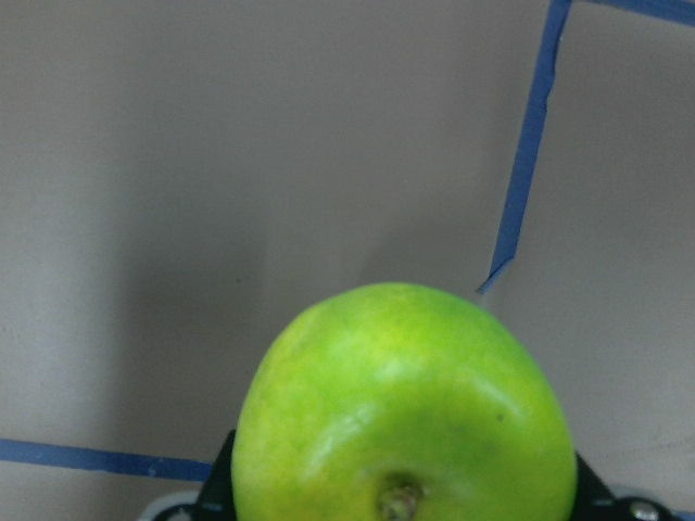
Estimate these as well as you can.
> What depth does the camera see the point at (167,491) at? A rough figure will do.
It's roughly 23 cm from the lens.
> Pick the nearer of the point at (521,472) and the point at (596,187).
The closer one is the point at (521,472).
> I'd like the distance from the camera to the point at (16,167). A rough figure will do.
I'd estimate 20 cm.
> Check whether the distance from the camera to the point at (373,139) exceeds 13 cm. (Y/N)
Y.
> Calculate the distance from the point at (244,98) to the point at (103,205). A rough figure will do.
Roughly 7 cm.
> Depth to the point at (244,98), please. A rough figure will do.
Roughly 21 cm from the viewpoint.
